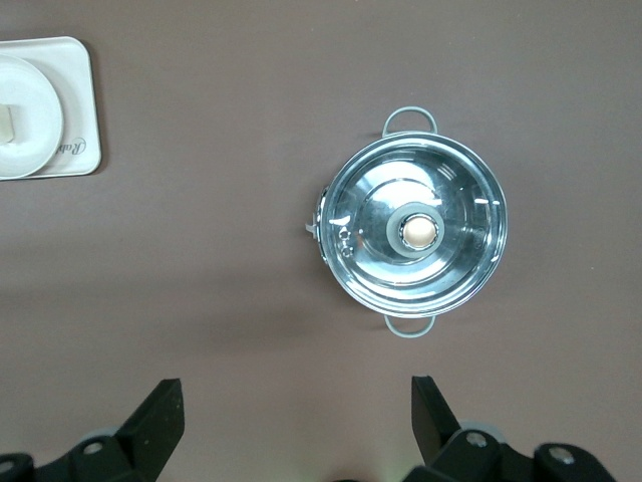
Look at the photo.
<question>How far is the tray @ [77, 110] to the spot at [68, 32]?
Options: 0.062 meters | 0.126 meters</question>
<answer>0.126 meters</answer>
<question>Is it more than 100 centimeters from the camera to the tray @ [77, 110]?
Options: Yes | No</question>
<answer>No</answer>
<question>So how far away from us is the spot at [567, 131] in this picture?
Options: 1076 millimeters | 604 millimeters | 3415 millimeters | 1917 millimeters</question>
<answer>604 millimeters</answer>
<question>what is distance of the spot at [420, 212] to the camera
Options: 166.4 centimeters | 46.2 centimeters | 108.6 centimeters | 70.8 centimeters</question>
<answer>46.2 centimeters</answer>
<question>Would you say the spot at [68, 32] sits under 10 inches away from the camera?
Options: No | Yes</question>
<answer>No</answer>
